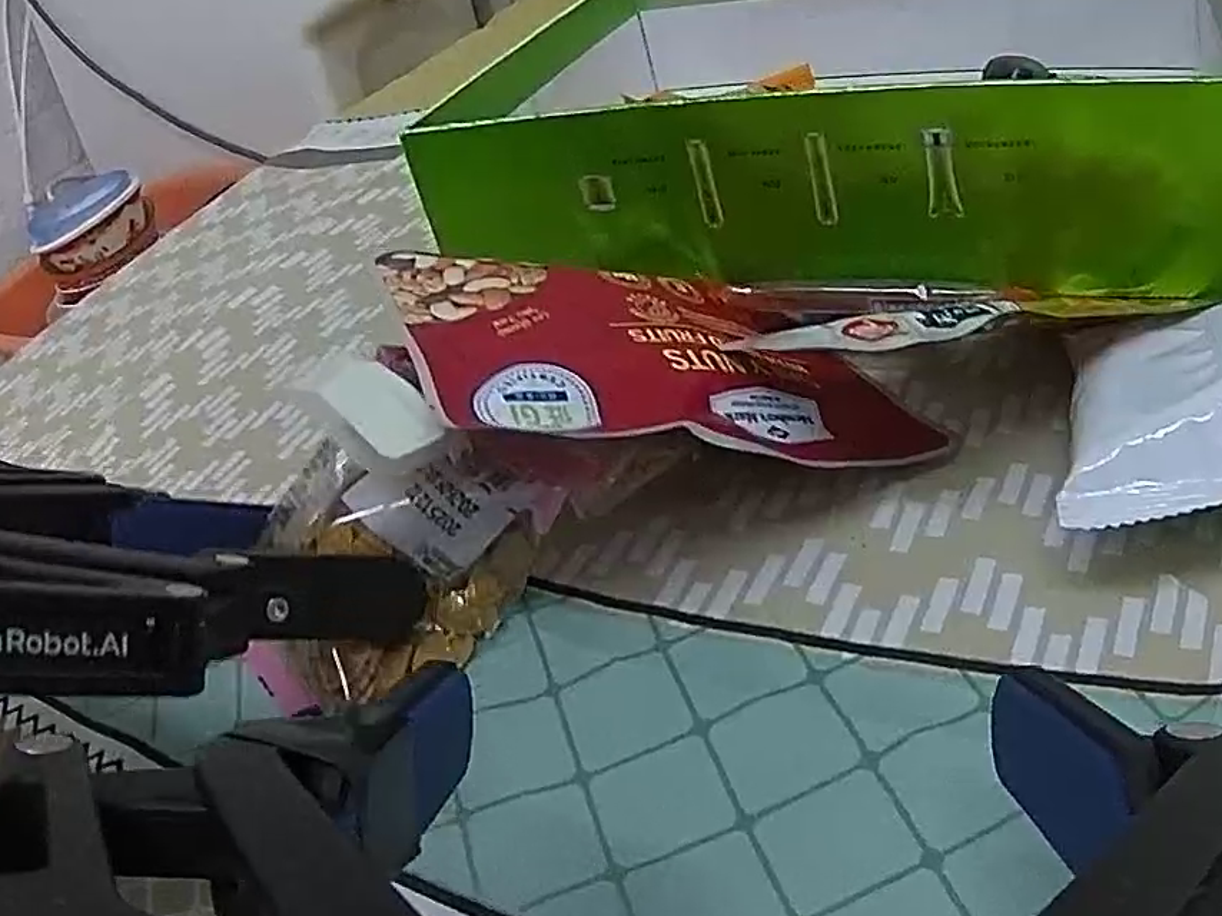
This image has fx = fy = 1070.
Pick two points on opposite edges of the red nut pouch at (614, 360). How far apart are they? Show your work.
Actual span ≈ 11.7 cm
Edges: (407, 339), (878, 387)
Span in pixels = √((878 - 407)² + (387 - 339)²) = 473 px
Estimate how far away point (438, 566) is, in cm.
23.3
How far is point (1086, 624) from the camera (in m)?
0.212
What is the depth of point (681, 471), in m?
0.280
